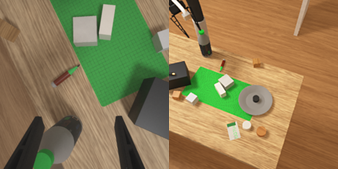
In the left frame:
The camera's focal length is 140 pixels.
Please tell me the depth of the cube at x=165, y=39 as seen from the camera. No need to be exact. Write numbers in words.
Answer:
Thirty-three centimetres
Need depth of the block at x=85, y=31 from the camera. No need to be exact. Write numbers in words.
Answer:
Thirty-six centimetres
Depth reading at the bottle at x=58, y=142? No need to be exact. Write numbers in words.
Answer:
Twenty-five centimetres
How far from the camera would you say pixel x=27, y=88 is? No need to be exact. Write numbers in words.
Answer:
Forty-two centimetres
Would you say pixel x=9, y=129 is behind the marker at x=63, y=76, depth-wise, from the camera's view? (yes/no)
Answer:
Yes
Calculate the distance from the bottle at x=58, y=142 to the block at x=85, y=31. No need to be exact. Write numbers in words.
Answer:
Twenty-six centimetres
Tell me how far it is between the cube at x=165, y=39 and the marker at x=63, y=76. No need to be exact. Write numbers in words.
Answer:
Twenty-seven centimetres
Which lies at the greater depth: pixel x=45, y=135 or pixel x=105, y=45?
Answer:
Pixel x=105, y=45
